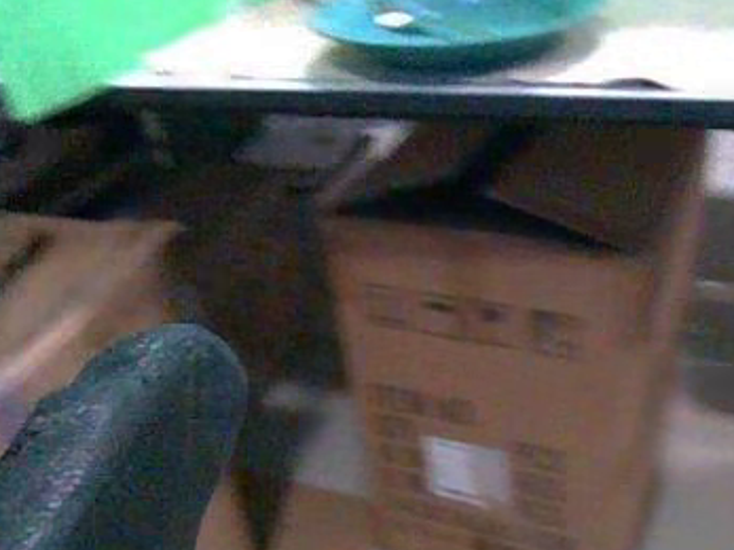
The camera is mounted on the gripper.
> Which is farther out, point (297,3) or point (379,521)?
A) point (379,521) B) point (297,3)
A) point (379,521)
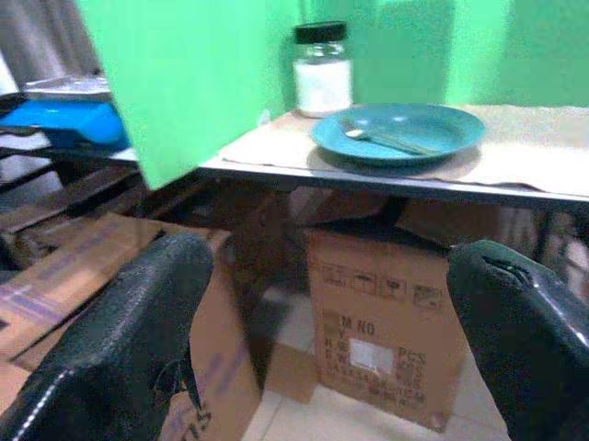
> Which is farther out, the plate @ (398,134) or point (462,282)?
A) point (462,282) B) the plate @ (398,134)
B) the plate @ (398,134)
